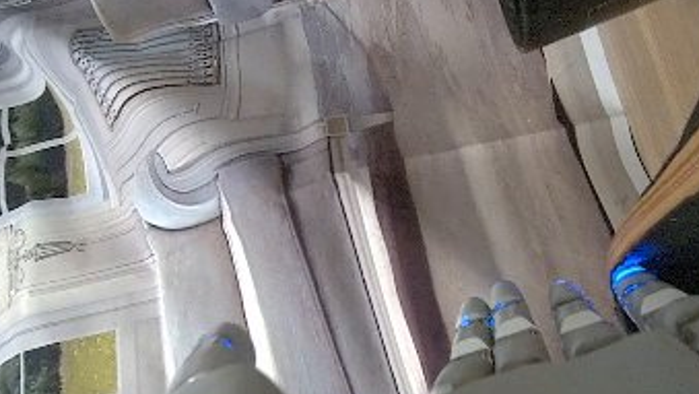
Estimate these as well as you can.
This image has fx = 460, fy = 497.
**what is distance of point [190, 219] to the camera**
approximately 55.5 centimetres

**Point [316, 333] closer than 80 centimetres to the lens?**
yep

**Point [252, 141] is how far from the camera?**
approximately 50.2 centimetres

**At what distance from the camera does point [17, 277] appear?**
approximately 66.2 centimetres

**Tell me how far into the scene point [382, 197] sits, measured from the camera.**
approximately 42.8 centimetres

